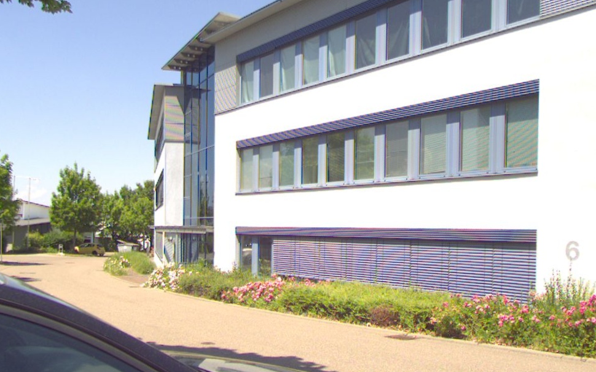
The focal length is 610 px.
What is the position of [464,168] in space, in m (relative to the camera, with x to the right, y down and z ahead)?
(4.10, -0.38, 15.82)

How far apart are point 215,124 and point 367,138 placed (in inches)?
329

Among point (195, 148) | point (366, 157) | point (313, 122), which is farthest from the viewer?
point (195, 148)

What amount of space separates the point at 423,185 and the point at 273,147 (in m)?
6.95

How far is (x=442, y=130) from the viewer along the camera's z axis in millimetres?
17580

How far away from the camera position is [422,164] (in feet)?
55.5

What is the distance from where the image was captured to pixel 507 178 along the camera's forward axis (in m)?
14.8

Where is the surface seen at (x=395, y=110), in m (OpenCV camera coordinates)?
(2.65, -1.98, 17.54)

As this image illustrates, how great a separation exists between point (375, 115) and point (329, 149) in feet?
13.2

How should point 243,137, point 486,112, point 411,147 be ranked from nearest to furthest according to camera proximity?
point 486,112, point 411,147, point 243,137

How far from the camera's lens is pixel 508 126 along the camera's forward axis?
49.3 ft

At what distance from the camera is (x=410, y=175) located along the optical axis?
17.1m

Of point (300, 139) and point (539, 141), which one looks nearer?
point (539, 141)

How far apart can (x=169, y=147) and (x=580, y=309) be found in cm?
2557

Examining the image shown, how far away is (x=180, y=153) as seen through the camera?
3250 centimetres

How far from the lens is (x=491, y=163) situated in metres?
15.2

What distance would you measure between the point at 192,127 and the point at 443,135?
62.2ft

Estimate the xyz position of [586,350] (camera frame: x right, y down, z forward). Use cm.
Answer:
(420, 235, 931)

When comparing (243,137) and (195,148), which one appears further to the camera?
(195,148)

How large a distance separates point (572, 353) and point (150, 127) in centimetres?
4088

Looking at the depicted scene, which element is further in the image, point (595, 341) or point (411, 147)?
point (411, 147)

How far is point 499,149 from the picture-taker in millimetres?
15118

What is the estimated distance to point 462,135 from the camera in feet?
57.6
